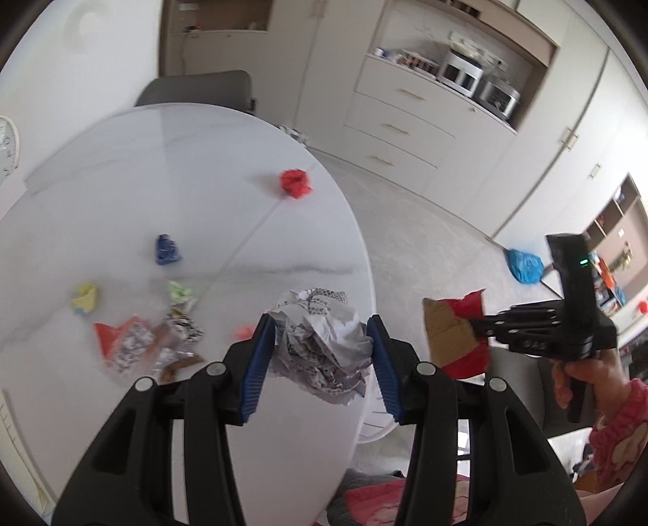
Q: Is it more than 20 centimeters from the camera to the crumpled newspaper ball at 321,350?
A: No
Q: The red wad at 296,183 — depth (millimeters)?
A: Approximately 399 millimeters
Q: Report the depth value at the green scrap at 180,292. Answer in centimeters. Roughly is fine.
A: Approximately 26 centimeters
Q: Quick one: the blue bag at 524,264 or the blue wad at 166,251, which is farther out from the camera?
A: The blue bag
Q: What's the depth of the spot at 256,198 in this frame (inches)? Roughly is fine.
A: Approximately 16 inches
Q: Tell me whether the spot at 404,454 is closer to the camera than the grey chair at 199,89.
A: No
